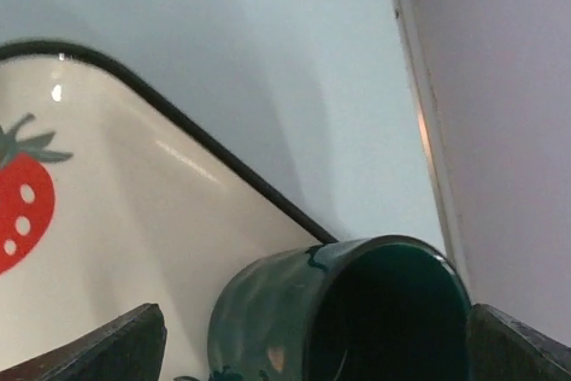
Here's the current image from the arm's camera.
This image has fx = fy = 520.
gripper lateral delta to the dark green cup	right 0.5 in
the strawberry tray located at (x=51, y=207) lateral offset relative to the gripper	left 4.1 in
the strawberry tray ahead of fingertips along the gripper's pointing direction	2.4 in
